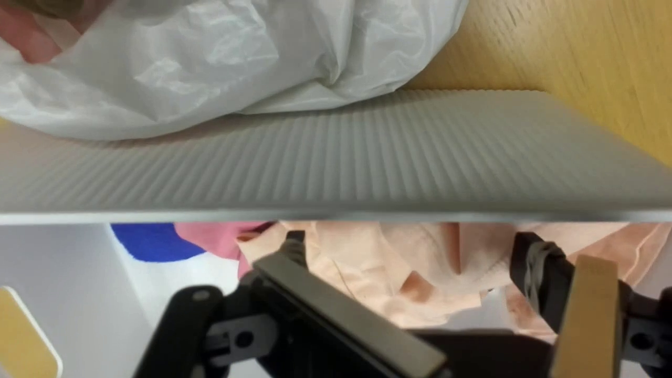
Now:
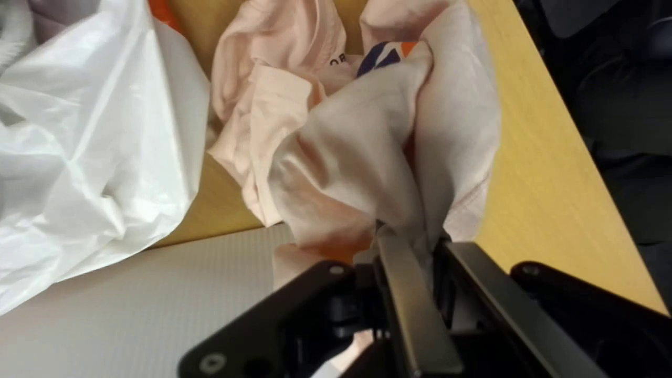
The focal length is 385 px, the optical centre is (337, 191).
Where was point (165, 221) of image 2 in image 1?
[403, 70]
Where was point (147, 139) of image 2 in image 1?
out of view
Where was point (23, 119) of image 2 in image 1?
out of view
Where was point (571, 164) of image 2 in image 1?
out of view
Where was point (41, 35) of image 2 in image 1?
out of view
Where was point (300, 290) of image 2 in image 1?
on the gripper
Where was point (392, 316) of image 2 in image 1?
on the gripper
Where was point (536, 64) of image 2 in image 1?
out of view
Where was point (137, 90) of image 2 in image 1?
out of view
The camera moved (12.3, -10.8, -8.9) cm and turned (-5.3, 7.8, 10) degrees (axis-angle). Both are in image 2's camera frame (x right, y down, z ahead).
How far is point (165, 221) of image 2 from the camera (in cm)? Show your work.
In image 1: (403, 70)
Lens distortion: small
With the camera's turn undone = (403, 70) rotated by (5.3, -7.8, -10) degrees = (326, 26)
Parallax in y = 26 - 221 = -195 px
Pixels from centre = 26 - 191 = -165 px
Depth = (focal length * move down - pixels from centre * move ahead) / parallax = (385 * (-10.8) - (-165) * (-8.9)) / (-195) = (-4158 - 1468.5) / (-195) = -5626.5 / (-195) = 28.9 cm
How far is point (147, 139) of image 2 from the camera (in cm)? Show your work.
In image 1: out of view, so can't triangulate
Depth: about 25.6 cm
